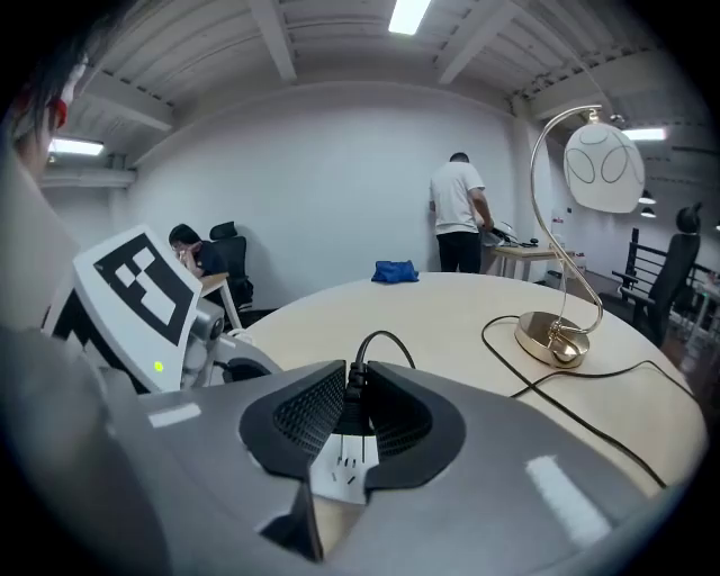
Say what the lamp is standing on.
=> The lamp is standing on a round, light-coloured table.
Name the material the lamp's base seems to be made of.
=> The lamp's base seems to be made of shiny, gold-coloured metal.
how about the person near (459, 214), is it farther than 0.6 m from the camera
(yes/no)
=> yes
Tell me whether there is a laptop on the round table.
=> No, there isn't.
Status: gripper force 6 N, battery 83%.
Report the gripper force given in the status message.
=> The gripper force is 6 N.
